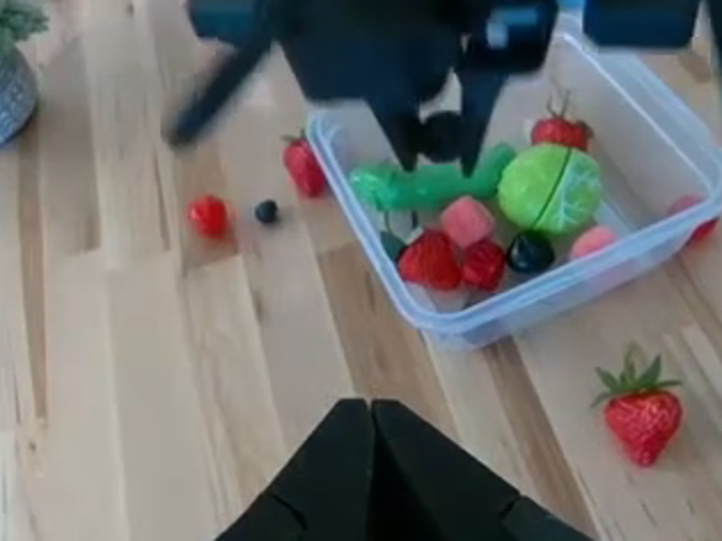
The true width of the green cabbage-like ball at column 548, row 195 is 0.05 m.
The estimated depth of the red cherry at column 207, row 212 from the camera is 0.47 m.
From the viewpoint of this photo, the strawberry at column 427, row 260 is 0.40 m away.
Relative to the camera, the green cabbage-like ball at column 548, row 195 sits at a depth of 0.39 m.
